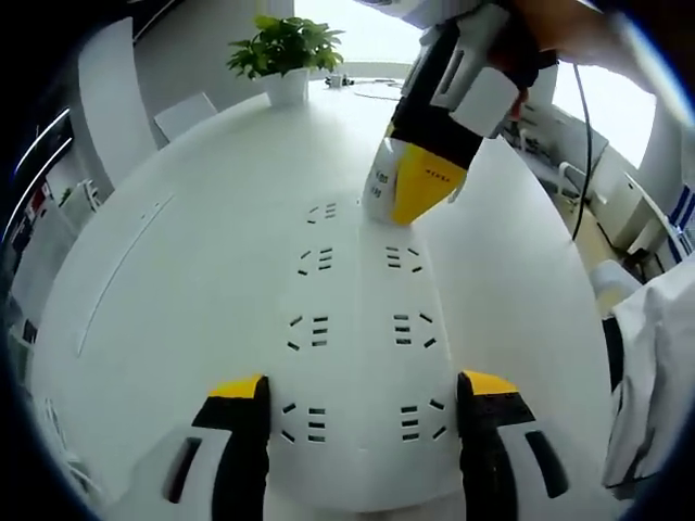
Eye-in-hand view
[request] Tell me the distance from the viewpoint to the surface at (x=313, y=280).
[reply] 0.12 m or so.
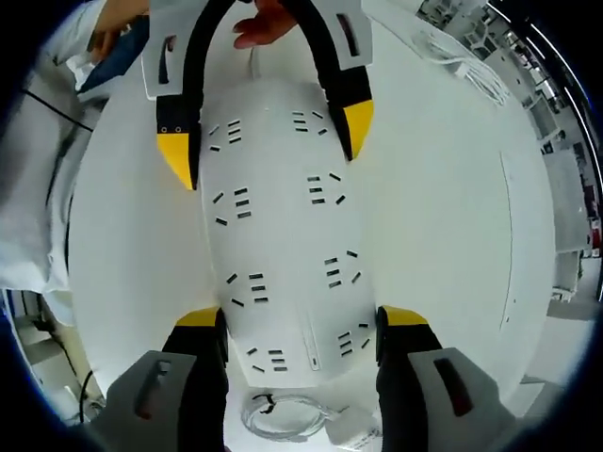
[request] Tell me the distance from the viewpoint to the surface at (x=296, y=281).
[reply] 0.10 m or so.
